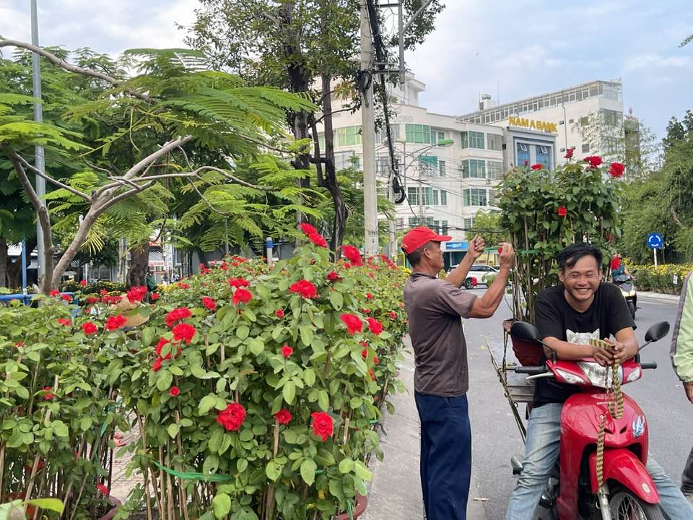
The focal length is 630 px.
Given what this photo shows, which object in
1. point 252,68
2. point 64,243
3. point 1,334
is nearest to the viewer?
point 1,334

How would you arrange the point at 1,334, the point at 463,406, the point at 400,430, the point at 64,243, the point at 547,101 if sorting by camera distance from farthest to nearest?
1. the point at 547,101
2. the point at 64,243
3. the point at 400,430
4. the point at 463,406
5. the point at 1,334

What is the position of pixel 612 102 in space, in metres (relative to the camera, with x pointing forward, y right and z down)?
(71.94, 30.43, -18.04)

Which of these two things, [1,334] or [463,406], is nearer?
[1,334]

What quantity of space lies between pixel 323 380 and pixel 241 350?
32 cm

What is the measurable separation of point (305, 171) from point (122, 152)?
2771mm

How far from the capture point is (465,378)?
3.38m

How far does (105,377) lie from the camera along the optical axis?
2658 mm

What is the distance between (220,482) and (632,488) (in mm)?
1694

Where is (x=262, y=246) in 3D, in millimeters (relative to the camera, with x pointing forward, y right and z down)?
(16719, -2236, -355)

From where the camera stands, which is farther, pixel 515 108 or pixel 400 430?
pixel 515 108

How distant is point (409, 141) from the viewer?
51.0 m

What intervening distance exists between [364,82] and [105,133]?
433cm

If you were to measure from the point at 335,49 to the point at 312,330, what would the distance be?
9757 mm

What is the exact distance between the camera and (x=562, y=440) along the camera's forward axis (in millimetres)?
3035

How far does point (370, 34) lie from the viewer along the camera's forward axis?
1043cm

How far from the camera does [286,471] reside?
2203 millimetres

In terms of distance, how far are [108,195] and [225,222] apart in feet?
11.7

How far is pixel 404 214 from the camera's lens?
5366 cm

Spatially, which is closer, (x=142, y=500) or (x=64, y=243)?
(x=142, y=500)

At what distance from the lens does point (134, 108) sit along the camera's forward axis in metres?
3.45

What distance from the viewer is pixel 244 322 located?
2279 mm

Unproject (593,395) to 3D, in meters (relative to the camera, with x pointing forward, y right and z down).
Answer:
(3.02, 1.18, 0.65)
